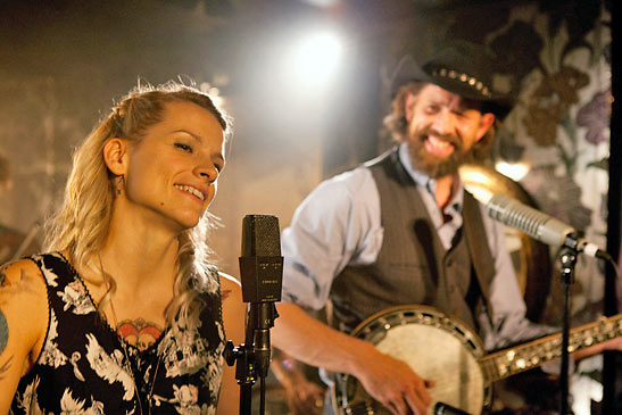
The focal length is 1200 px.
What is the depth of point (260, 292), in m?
1.589
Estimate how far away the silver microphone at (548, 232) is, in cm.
210.7
